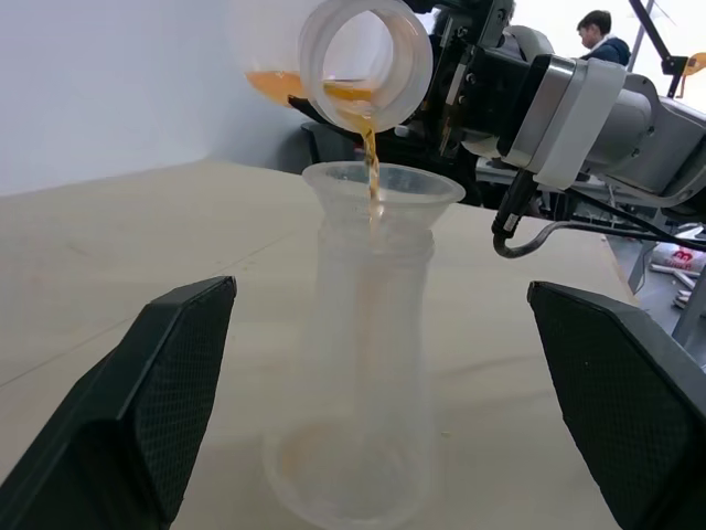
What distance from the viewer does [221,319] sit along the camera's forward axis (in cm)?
9.2

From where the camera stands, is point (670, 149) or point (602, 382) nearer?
point (602, 382)

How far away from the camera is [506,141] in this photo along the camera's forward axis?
0.200m

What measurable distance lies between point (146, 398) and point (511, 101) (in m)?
0.188

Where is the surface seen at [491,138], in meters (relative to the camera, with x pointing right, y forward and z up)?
(0.066, 0.203, 0.060)

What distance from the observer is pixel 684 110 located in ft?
0.721

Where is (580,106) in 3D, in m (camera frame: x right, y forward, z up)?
(0.097, 0.181, 0.067)

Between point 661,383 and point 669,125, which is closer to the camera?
point 661,383

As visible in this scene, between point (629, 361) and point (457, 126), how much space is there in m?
0.159

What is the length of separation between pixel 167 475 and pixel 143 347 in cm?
2.0

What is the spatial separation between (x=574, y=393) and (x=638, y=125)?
19.4 centimetres

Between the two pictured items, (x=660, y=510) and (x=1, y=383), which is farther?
(x=1, y=383)

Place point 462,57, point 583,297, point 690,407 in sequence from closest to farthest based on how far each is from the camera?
1. point 690,407
2. point 583,297
3. point 462,57

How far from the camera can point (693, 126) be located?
222 mm

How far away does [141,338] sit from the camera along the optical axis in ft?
0.219

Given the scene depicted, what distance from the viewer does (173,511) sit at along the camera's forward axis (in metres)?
0.068

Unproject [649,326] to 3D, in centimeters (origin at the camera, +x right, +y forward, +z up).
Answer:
(4.9, 7.1, -1.0)

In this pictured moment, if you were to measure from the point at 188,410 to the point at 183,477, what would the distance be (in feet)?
0.036

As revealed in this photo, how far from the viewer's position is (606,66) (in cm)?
18.0

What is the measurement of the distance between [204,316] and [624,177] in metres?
0.245

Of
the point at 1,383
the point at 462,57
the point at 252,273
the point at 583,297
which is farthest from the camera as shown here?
the point at 252,273

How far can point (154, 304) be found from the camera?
7.6cm

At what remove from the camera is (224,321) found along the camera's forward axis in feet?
0.310
